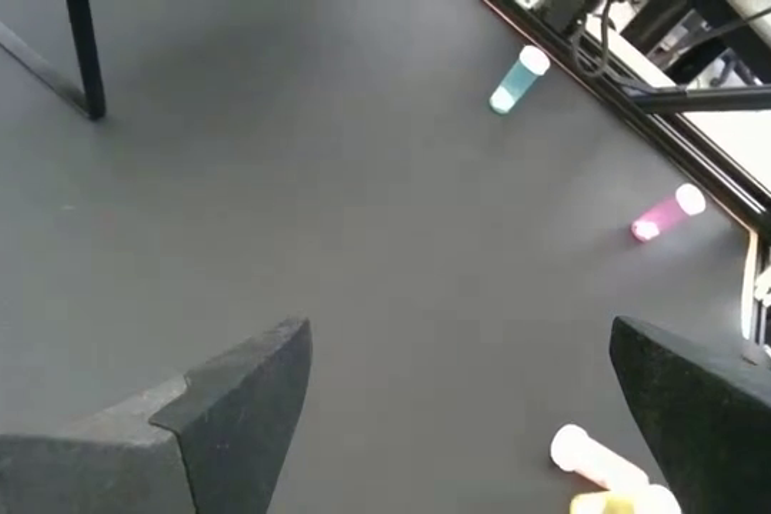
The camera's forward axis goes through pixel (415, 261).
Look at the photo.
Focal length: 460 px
> Determine where the pink bottle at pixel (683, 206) lies with respect to the gripper's fingertips, reporting x, y, z in cm with camera axes x right, y down, z forward.
[23.1, -6.9, 30.4]
